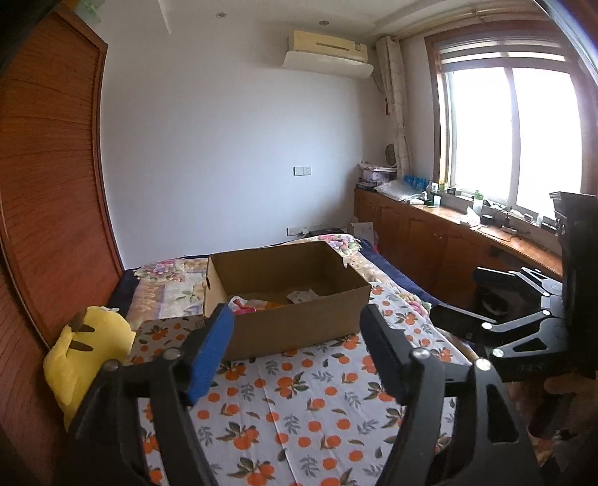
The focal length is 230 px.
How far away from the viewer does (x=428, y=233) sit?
148.2 centimetres

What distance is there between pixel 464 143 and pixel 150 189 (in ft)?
9.26

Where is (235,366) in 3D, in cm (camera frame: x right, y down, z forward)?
(-11.6, 22.2, 37.9)

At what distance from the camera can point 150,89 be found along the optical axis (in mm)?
1343

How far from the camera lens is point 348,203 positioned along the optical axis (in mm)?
2396

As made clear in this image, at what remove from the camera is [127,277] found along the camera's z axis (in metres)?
0.97

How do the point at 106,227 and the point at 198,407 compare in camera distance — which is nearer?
the point at 198,407

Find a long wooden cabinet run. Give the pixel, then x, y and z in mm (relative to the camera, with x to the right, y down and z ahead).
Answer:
[430, 232], at (964, -115, 1461)

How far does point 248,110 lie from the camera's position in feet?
5.70

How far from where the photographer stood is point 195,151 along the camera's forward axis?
1734 millimetres

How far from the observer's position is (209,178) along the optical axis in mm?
1867

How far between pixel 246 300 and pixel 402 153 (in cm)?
203.3

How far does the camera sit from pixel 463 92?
126.3cm

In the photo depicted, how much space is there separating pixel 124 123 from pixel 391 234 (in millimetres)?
2622

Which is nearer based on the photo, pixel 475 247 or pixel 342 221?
pixel 475 247

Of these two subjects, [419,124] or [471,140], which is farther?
[419,124]

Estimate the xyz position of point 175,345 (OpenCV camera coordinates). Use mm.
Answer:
(-262, 210, 412)

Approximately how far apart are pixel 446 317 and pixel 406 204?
1752mm
